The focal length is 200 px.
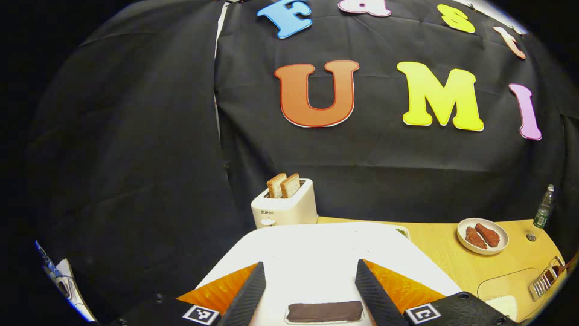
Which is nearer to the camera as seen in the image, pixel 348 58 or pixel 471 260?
pixel 471 260

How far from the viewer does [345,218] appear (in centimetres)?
65.2

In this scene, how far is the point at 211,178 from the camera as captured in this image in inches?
28.07

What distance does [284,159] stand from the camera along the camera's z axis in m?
0.690

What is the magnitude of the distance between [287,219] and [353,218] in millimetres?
334

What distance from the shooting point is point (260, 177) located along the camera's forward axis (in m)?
0.725

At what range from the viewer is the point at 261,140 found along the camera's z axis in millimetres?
694

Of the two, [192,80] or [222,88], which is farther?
[222,88]

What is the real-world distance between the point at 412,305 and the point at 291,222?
15.10 inches

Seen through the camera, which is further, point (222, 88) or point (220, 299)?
point (222, 88)

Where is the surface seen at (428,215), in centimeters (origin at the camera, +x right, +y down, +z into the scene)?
(50.3, 20.2, 54.4)

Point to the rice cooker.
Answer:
(323, 256)

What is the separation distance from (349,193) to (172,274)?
2.587 ft

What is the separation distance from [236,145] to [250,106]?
17.5 cm

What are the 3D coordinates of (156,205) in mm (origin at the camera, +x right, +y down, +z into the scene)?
(-474, 143, 539)

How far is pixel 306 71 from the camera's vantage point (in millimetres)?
620

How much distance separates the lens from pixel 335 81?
595 mm

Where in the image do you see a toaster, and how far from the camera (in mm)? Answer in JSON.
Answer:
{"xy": [284, 208], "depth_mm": 416}

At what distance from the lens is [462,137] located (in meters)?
0.464
